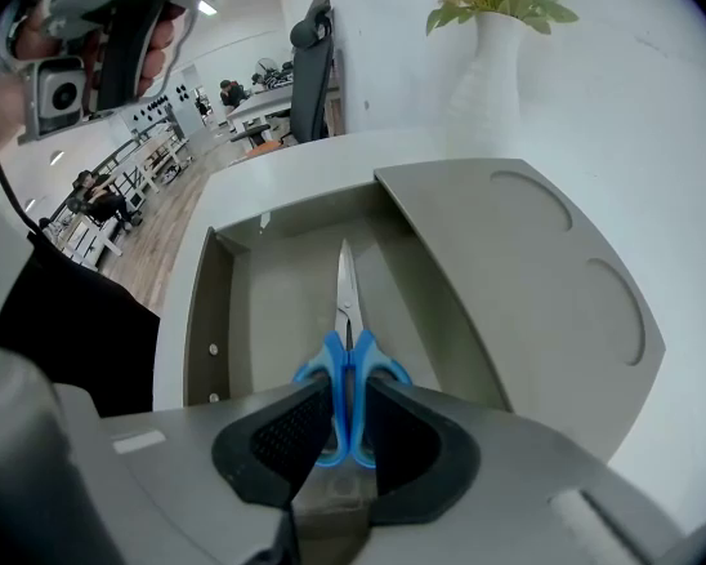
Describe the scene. A gripper with black fingertips holds blue-handled scissors over an open grey box on a white table. A white vase with green leaves stands near the wall. In the background is a room with a wooden floor, desks, a black office chair and a few people.
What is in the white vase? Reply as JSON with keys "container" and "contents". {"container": "white vase", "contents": "green leaves"}
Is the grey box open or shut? The grey box is open, with its lid moved to one side.
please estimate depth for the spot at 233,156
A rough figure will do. The spot at 233,156 is at a depth of 2313mm.
